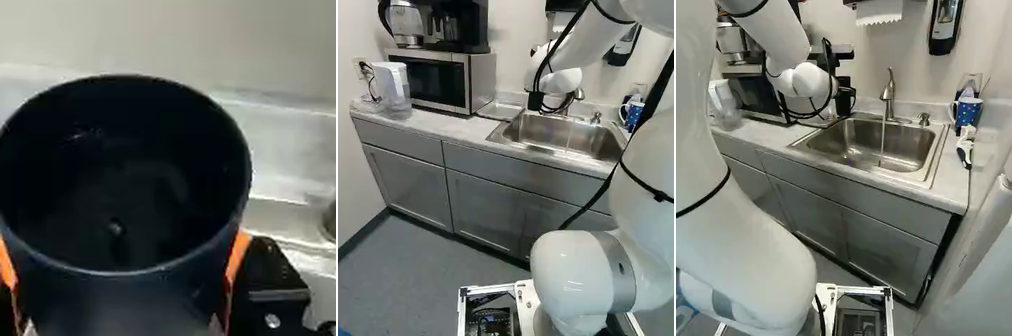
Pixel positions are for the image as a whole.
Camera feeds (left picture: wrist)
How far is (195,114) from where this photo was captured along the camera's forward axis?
140 mm

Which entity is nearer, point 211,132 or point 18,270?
point 18,270

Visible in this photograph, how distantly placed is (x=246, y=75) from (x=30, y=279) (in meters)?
0.395

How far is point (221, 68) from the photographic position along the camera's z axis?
0.457m

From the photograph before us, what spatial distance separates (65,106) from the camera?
0.463ft

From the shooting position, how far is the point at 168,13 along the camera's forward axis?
1.408ft

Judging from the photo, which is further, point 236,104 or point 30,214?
point 236,104

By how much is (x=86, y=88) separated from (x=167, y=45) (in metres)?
0.332

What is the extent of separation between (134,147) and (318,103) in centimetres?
34.8

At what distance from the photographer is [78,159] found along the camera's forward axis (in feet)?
0.505

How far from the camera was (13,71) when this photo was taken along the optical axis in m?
0.503

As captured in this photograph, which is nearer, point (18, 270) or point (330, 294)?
point (18, 270)

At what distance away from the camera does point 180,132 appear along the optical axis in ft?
0.486

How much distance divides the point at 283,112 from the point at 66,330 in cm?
38.6

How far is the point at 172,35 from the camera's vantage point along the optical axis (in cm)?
44.4

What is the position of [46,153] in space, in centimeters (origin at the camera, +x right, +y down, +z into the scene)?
(-4.5, -0.5, 14.3)

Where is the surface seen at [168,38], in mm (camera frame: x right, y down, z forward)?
(0, -147, 447)
